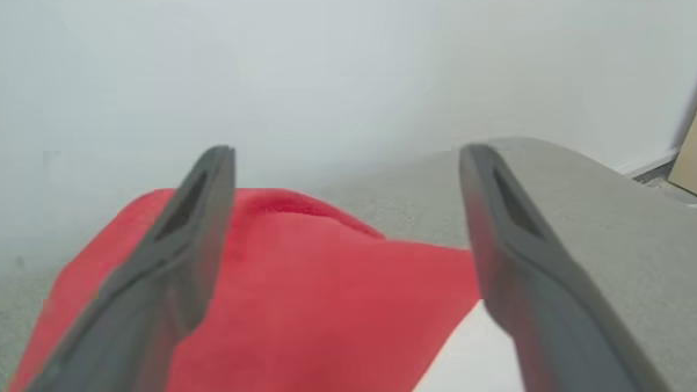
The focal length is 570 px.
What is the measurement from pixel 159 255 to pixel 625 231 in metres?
0.49

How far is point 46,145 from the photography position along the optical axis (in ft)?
1.44

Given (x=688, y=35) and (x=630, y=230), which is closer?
(x=630, y=230)

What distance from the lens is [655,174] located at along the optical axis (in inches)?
48.92

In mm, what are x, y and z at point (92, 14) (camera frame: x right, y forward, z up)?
(-194, 412, 138)

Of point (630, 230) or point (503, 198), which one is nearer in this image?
point (503, 198)

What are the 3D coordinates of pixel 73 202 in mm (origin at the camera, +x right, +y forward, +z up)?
(-235, 477, -5)

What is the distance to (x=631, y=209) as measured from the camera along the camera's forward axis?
0.54 meters

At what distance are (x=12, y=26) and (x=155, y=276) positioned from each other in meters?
0.39

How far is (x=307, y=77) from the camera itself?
1.845ft

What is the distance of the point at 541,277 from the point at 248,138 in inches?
19.53

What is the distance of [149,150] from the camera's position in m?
0.50

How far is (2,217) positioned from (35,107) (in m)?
0.10

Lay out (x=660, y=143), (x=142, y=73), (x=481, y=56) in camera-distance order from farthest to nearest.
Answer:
(x=660, y=143)
(x=481, y=56)
(x=142, y=73)

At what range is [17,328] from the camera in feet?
0.98

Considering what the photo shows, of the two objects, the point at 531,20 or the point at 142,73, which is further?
the point at 531,20

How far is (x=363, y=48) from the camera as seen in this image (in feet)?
1.93

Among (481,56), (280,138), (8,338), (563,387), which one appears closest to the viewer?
(563,387)

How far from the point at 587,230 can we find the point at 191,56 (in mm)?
368

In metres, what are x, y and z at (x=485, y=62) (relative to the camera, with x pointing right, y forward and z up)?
(0.177, 0.720, 0.174)

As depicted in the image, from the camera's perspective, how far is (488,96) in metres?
0.76

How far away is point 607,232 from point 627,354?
0.45 m

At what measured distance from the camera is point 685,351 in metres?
0.35
